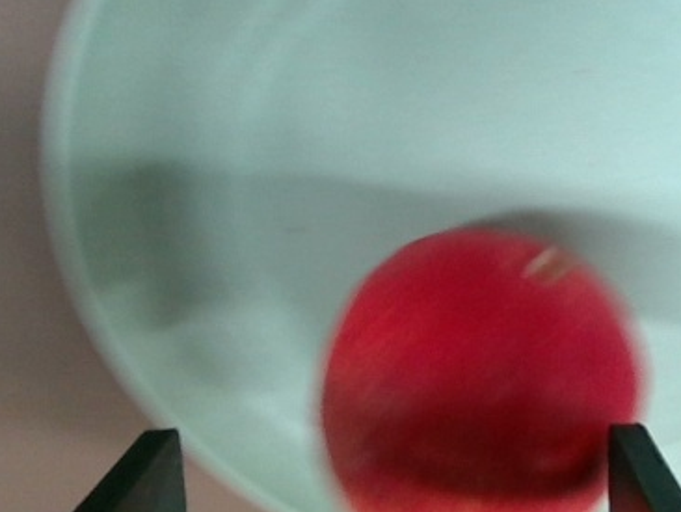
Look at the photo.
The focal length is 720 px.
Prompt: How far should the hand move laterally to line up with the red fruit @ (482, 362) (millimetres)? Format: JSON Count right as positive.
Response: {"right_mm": 19}

